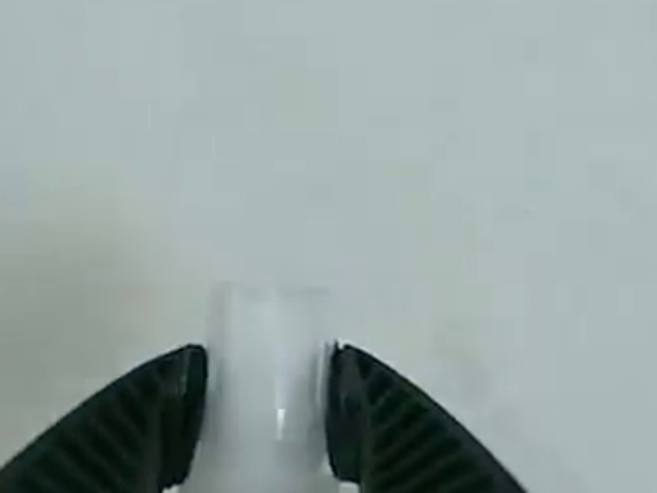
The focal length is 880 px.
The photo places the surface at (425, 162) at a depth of 8.4 in.
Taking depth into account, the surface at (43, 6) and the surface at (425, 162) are 4.2 in apart.
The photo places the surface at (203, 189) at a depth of 8.6 in.
